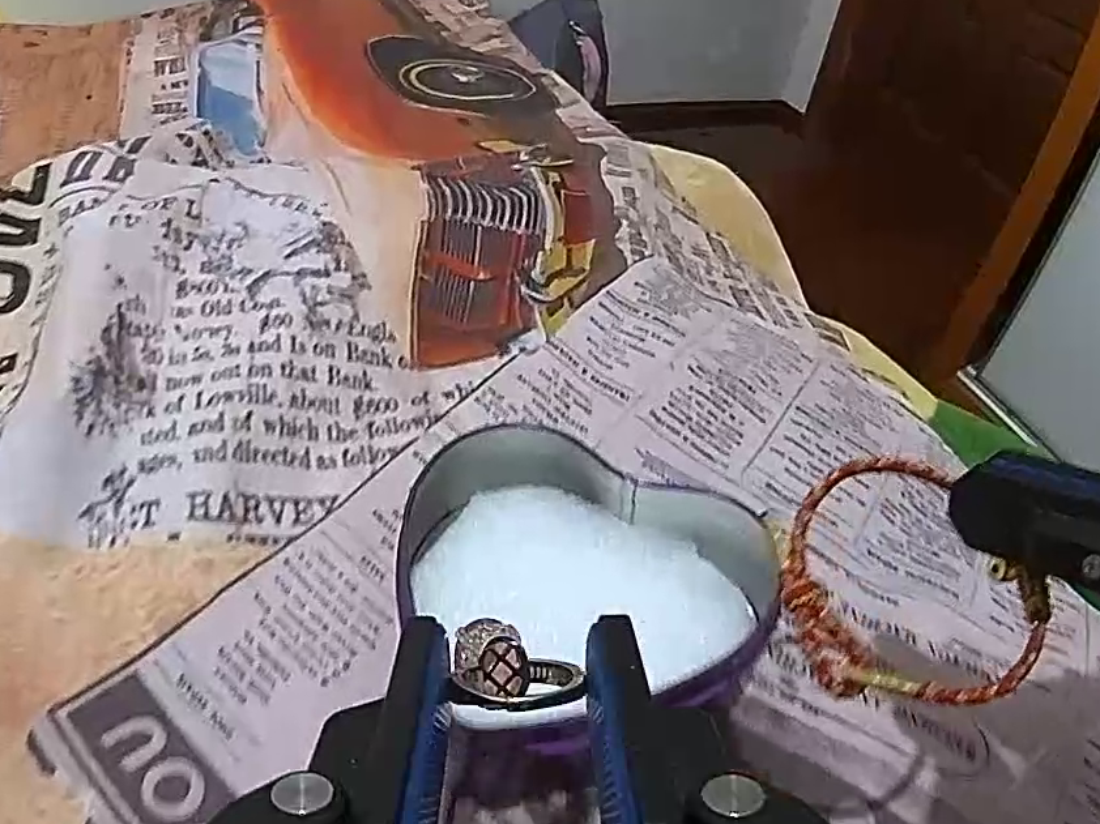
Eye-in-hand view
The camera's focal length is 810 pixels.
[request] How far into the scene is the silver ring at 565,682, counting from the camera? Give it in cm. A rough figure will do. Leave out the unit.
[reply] 14
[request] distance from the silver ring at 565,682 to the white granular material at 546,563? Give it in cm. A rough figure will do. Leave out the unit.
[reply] 7
